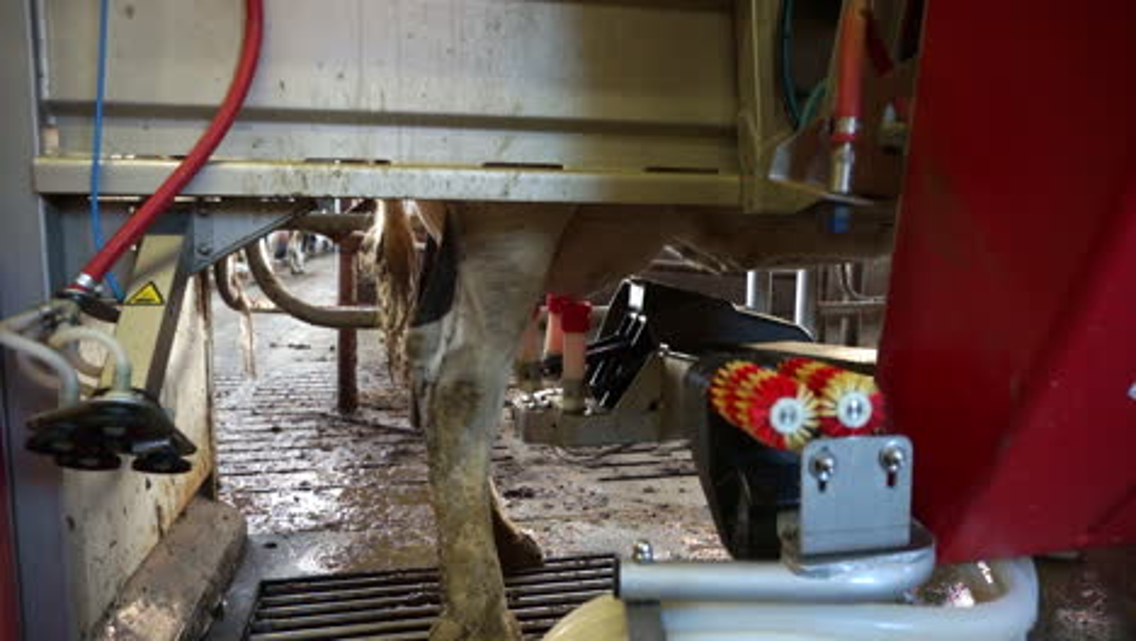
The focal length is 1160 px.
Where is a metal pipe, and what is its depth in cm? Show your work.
Location: (770, 581)
Endpoints: (620, 583), (930, 574)
Size in the image = √((930 − 620)² + (583 − 574)²) = 310 px
Physical size ≈ 38.4 cm
Distance from the camera = focal length × physical size / size in the image = 1160 × 38.4 / 310 = 143.7 cm
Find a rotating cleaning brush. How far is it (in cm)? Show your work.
Location: (765, 404)
Endpoints: (714, 377), (814, 433)
Size in the image = √((814 − 714)² + (433 − 377)²) = 115 px
Physical size ≈ 13.9 cm
Distance from the camera = focal length × physical size / size in the image = 1160 × 13.9 / 115 = 140.2 cm
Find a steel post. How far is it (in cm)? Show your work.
Location: (348, 333)
Endpoints: (348, 411), (350, 234)
Size in the image = √((350 − 348)² + (411 − 234)²) = 177 px
Physical size ≈ 68.8 cm
Distance from the camera = focal length × physical size / size in the image = 1160 × 68.8 / 177 = 450.9 cm
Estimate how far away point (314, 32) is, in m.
1.86
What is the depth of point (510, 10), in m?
1.92
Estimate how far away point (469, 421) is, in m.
2.28
